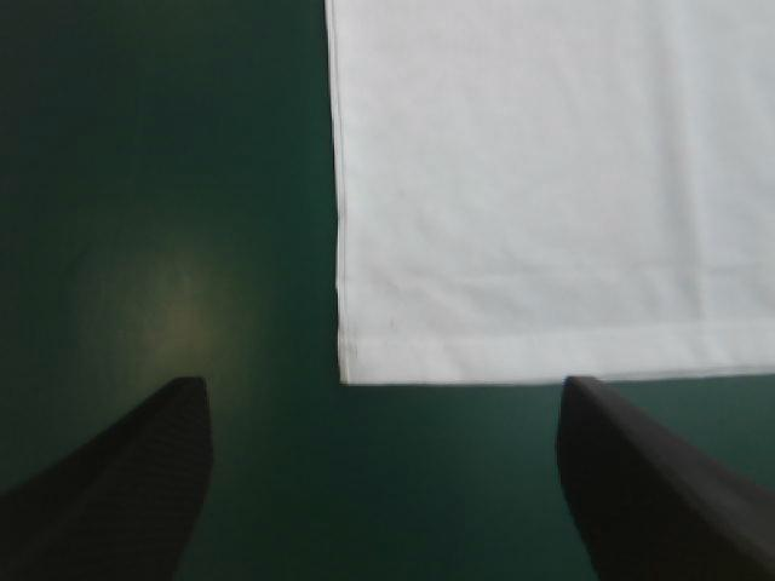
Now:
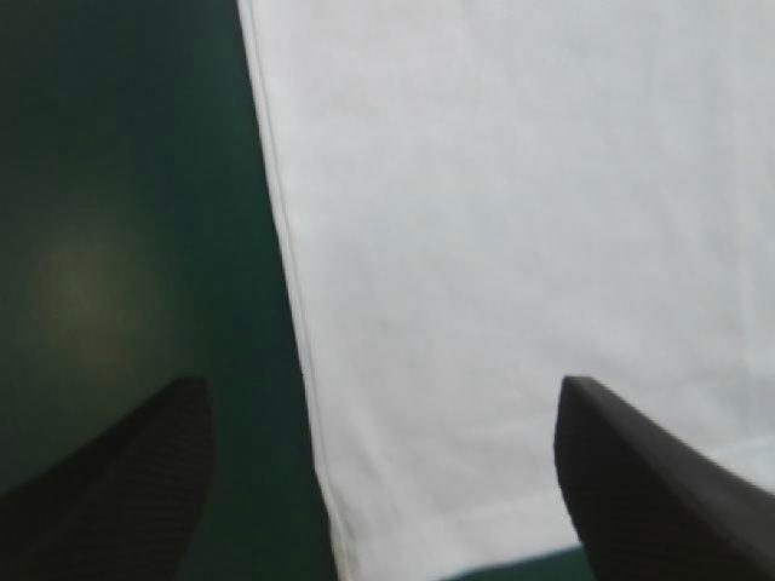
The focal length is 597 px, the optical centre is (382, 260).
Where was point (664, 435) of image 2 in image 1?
on the gripper
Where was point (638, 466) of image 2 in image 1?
on the gripper
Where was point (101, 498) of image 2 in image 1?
on the gripper
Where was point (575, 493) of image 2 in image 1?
on the gripper
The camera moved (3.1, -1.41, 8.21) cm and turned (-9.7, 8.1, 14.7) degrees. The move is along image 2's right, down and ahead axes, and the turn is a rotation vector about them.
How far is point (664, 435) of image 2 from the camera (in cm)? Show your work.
Match in image 1: it moves with the camera, so can't triangulate
Estimated depth ~ 9.3 cm
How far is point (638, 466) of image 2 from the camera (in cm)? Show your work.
Match in image 1: it moves with the camera, so can't triangulate
Estimated depth ~ 8.7 cm
